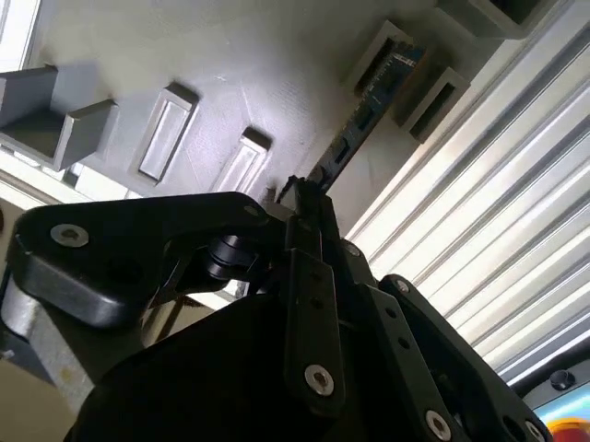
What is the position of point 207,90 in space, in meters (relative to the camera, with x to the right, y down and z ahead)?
(-0.047, -0.071, 0.197)

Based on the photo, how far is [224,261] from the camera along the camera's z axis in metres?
0.11

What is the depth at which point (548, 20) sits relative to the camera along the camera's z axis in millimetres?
183

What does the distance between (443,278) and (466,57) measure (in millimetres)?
148

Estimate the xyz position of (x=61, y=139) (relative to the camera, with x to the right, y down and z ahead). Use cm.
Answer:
(-11.4, -4.0, 17.6)

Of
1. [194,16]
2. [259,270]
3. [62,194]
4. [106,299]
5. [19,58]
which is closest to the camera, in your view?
[106,299]

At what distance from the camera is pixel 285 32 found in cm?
18.3

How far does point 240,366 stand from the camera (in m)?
0.07

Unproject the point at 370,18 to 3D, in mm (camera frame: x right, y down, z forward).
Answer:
(38, -100, 179)

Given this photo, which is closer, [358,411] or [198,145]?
[358,411]

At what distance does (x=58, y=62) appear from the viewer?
0.20 metres

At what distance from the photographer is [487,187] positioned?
226mm

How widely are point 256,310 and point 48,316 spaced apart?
0.133 feet

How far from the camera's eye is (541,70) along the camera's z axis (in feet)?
0.64

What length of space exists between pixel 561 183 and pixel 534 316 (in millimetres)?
109

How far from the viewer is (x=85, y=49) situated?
0.628ft

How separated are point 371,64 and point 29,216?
0.544ft

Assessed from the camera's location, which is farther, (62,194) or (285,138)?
(62,194)

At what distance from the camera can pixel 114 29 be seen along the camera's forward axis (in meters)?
0.19

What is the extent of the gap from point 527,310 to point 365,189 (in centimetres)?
16.6

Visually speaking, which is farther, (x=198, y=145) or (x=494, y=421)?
(x=198, y=145)

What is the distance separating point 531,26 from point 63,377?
0.620ft

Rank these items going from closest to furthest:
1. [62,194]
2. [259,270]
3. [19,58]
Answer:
[259,270] → [19,58] → [62,194]
